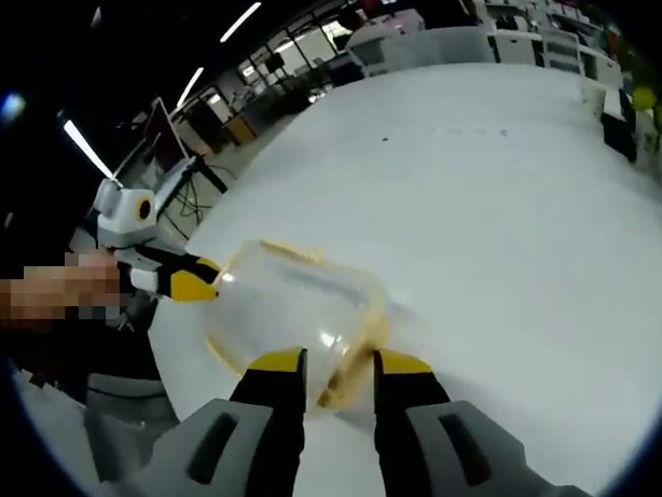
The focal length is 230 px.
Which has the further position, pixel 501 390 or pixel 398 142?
pixel 398 142

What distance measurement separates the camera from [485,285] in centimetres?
16.0

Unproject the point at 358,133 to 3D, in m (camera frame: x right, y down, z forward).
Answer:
(0.057, -0.244, 0.438)

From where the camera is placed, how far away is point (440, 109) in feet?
1.171

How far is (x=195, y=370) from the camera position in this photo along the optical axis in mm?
267

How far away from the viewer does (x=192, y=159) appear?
1.845 feet

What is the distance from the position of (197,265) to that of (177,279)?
5.6 cm

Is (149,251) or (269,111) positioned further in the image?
(269,111)

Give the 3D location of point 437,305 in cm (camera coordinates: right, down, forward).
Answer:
(9.0, 4.8, 17.5)

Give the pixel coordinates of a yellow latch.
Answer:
(347,371)

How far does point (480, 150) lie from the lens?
0.812 feet

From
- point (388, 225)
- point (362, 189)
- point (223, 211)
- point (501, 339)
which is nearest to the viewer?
point (501, 339)

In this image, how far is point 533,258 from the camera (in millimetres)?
145

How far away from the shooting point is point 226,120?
463.8 centimetres

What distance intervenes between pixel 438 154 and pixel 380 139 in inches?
5.27

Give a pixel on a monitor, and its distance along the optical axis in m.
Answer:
(161, 123), 0.497 m

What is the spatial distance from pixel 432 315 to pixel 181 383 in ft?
1.245

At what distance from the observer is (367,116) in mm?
478

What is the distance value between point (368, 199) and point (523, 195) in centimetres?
19.8
